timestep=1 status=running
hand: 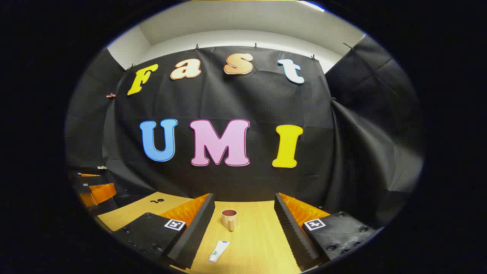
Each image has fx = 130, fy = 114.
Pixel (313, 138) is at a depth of 740 millimetres.
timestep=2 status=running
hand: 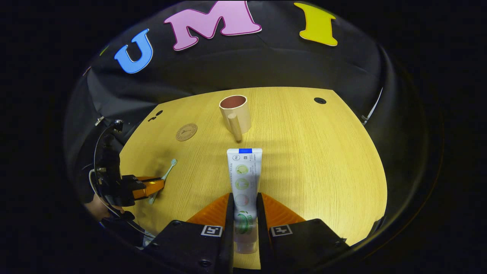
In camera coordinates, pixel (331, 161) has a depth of 252 millimetres.
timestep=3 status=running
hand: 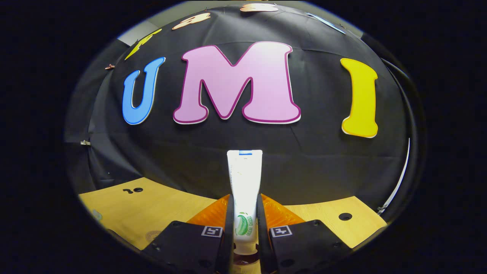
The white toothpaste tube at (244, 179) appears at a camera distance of 120 millimetres.
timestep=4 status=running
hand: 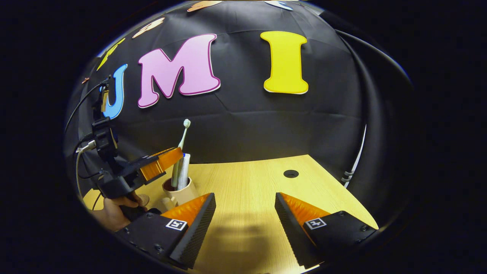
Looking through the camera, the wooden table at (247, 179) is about 398 millimetres away.
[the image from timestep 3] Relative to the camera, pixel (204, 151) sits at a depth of 363 millimetres.
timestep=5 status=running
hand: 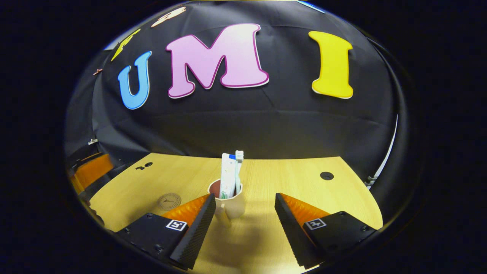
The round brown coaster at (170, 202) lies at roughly 293 millimetres from the camera.
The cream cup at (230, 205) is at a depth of 221 millimetres.
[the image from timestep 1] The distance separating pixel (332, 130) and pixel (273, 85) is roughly 581 millimetres.
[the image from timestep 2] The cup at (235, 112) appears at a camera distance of 304 millimetres.
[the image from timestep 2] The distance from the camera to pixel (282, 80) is 491 millimetres.
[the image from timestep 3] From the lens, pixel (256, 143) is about 331 millimetres away.
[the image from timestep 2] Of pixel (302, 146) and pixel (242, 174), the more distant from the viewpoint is pixel (302, 146).
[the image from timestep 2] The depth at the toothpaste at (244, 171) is 119 millimetres.
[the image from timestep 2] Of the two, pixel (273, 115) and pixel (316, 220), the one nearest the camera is pixel (316, 220).
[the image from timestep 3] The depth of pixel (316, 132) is 296 millimetres.
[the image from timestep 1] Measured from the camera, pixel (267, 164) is 752 millimetres away.
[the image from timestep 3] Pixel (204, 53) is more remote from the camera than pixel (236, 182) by 162 millimetres.
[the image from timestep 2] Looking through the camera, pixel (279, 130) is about 352 millimetres away.
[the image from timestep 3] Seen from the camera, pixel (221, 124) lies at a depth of 330 millimetres.
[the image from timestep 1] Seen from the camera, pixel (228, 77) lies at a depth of 711 millimetres.
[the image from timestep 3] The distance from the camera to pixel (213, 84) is 299 millimetres.
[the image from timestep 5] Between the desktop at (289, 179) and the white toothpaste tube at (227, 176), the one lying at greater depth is the desktop.
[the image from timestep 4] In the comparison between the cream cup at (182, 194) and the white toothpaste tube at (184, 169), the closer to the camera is the cream cup.
